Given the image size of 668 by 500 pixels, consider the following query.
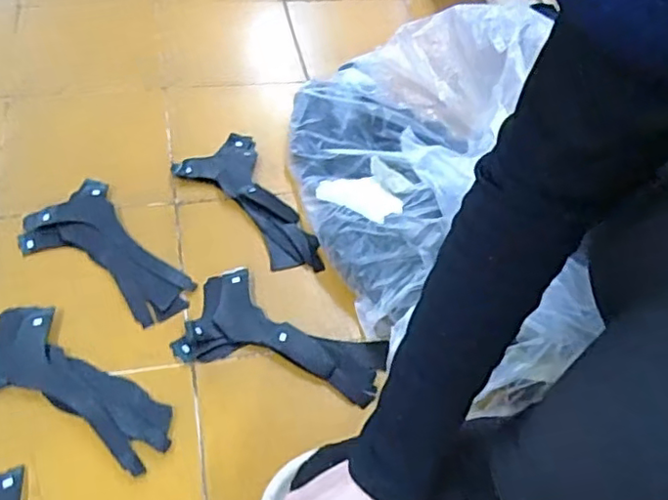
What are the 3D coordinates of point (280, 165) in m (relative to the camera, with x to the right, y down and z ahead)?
(-0.066, -0.103, 0.728)

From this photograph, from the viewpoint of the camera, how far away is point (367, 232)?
60.7 centimetres

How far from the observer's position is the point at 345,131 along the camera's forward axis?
721 mm

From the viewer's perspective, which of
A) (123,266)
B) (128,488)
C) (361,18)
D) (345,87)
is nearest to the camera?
(128,488)

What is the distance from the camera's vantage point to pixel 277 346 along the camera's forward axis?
0.59 metres

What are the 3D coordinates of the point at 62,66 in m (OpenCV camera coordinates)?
(-0.362, -0.245, 0.767)

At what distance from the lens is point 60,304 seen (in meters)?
0.57

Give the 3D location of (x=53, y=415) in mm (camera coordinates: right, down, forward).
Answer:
(-249, 147, 517)

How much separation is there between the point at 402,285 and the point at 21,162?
455 mm

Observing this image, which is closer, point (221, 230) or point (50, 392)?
point (50, 392)

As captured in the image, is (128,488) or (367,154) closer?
(128,488)

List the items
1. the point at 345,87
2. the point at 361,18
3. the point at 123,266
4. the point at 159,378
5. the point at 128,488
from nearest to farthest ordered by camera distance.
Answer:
the point at 128,488 → the point at 159,378 → the point at 123,266 → the point at 345,87 → the point at 361,18

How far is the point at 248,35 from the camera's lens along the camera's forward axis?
873mm

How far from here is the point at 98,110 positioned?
2.412 ft

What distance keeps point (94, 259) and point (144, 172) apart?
13.0 centimetres

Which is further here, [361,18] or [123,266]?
[361,18]

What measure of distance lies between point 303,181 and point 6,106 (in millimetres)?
388

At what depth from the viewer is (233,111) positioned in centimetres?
77.6

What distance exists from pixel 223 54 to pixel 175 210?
294mm

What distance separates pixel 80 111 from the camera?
0.73 m

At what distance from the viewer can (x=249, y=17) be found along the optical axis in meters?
0.89

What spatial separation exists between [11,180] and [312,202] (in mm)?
344

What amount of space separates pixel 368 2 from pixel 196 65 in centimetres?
32.1
